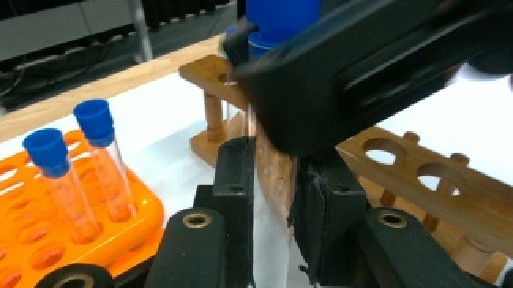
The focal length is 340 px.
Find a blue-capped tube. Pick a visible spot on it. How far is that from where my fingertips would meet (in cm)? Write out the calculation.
Where the fingertips would meet: pixel (270, 178), depth ~ 11.4 cm
Blue-capped tube: pixel (44, 144), depth ~ 15.0 cm
Ahead = object depth - fingertip depth = 15.0 - 11.4 = 3.6 cm
Right of the fingertips ~ -9.6 cm
Down from the fingertips ~ -1.2 cm
Distance = sqrt(ahead**2 + right**2 + down**2) = sqrt(3.6**2 + (-9.6)**2 + (-1.2)**2) = 10.3 cm
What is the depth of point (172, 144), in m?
0.332
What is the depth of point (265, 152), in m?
0.075
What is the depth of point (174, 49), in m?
2.080
